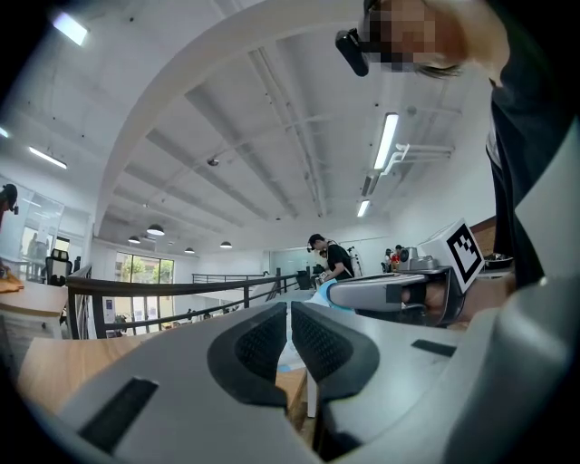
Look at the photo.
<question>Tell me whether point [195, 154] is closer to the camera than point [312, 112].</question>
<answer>No.</answer>
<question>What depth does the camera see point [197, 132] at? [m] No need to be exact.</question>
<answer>2.2</answer>
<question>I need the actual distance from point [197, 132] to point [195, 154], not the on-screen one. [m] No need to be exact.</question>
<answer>0.7</answer>
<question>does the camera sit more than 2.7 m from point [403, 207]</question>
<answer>Yes.</answer>
